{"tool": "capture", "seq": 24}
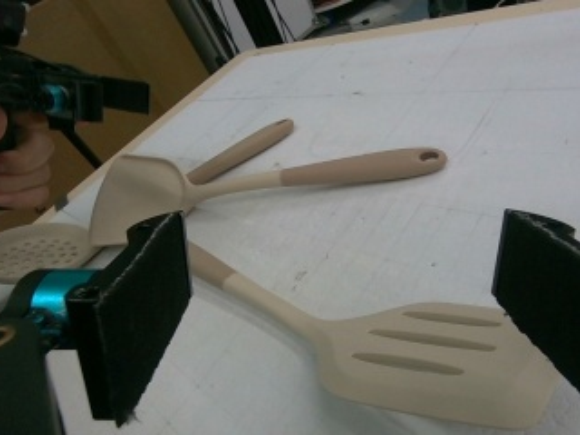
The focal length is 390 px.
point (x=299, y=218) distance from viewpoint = 30 centimetres
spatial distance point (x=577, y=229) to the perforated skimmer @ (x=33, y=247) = 45 centimetres
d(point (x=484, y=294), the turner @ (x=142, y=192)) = 31 centimetres
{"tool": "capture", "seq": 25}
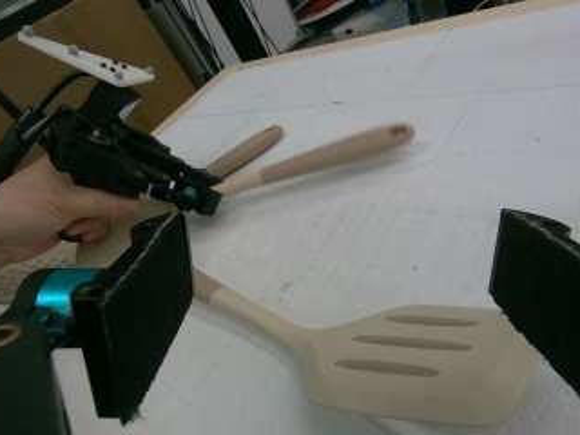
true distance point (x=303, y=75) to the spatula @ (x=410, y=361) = 43 centimetres
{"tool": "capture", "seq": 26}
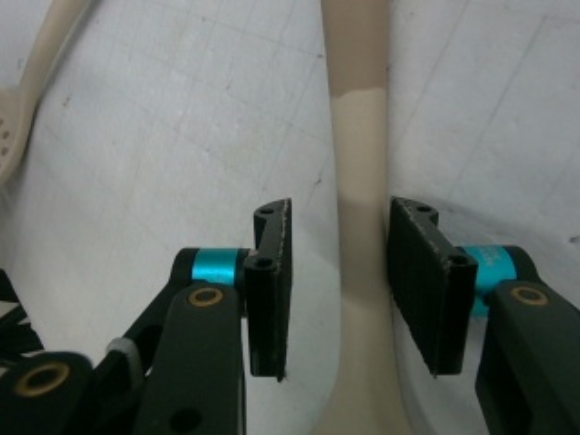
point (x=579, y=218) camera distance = 8 centimetres
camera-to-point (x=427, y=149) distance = 10 centimetres
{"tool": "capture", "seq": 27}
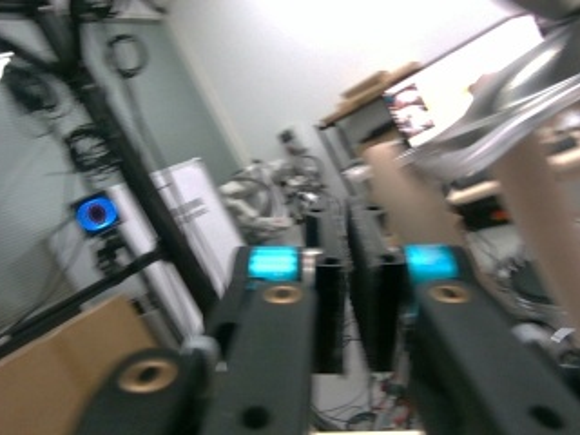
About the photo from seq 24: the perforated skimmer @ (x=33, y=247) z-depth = 39 centimetres
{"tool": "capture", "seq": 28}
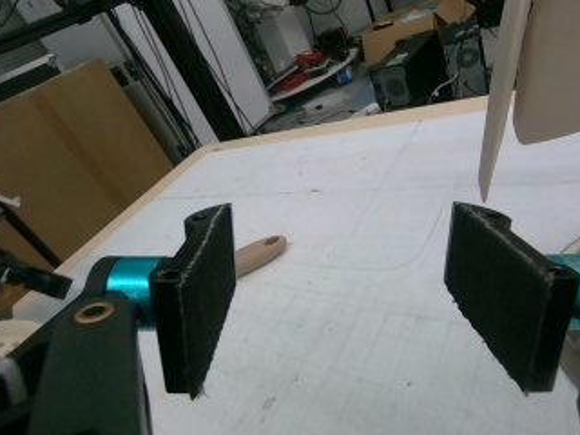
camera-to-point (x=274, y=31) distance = 288 centimetres
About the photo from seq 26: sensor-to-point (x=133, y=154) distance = 19 centimetres
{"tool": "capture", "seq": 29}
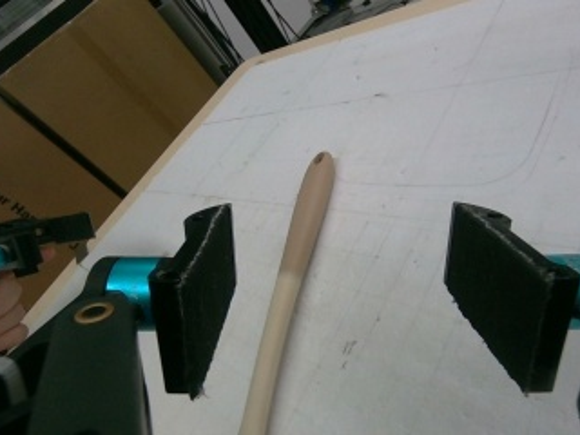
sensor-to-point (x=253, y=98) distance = 52 centimetres
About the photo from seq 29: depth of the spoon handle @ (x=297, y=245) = 26 centimetres
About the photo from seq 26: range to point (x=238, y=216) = 15 centimetres
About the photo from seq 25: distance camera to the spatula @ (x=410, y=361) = 16 centimetres
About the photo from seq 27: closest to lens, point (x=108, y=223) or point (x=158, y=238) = Point (x=108, y=223)
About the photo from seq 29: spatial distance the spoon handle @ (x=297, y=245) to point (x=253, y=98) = 32 centimetres
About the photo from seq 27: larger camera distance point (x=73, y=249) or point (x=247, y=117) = Point (x=247, y=117)
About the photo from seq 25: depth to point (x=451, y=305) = 19 centimetres
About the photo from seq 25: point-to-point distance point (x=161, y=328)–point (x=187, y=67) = 232 centimetres
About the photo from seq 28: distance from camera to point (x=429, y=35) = 164 centimetres
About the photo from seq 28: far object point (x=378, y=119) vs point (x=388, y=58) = Point (x=388, y=58)
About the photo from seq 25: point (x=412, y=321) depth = 18 centimetres
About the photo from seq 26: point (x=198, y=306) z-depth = 7 centimetres
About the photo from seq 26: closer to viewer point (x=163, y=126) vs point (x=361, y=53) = Point (x=361, y=53)
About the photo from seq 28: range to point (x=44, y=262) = 182 centimetres
